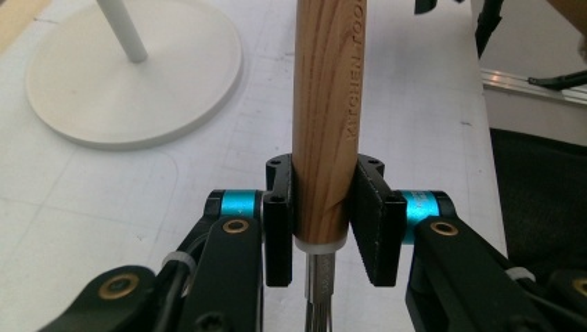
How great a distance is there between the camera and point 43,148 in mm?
263

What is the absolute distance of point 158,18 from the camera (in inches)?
12.98

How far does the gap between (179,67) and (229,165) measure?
0.392 ft

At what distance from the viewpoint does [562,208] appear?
0.32m

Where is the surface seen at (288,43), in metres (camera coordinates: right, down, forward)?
(-0.006, -0.138, 0.337)

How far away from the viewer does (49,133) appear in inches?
10.67

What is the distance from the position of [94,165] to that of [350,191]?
255 mm

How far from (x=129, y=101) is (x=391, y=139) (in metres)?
0.25

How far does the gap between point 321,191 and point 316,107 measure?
0.075 ft

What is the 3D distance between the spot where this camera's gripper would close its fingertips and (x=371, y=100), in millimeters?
217

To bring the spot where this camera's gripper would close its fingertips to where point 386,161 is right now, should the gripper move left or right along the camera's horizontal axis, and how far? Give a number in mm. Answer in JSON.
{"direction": "right", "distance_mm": 75}

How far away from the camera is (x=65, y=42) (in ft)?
1.01

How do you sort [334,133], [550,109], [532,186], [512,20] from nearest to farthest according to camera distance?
[334,133] < [532,186] < [550,109] < [512,20]

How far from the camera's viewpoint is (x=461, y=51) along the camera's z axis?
344mm

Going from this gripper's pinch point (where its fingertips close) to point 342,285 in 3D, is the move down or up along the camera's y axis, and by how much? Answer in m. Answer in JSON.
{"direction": "down", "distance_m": 0.081}

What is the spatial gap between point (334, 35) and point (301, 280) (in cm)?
18.7

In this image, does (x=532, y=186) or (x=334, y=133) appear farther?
(x=532, y=186)

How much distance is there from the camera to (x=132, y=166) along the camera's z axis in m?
0.26

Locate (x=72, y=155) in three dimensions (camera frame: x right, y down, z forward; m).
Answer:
(-0.194, -0.009, 0.262)

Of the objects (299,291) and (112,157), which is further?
(112,157)

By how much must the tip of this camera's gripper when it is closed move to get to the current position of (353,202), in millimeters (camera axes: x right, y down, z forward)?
(8, 3, -27)

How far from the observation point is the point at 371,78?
0.32m

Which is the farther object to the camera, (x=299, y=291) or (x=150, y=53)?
(x=150, y=53)

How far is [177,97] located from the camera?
282 millimetres

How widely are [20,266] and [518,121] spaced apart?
53.03 inches

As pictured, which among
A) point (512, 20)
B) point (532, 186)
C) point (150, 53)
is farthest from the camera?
point (512, 20)

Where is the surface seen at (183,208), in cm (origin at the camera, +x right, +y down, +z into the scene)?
(-9.0, 3.4, 24.4)
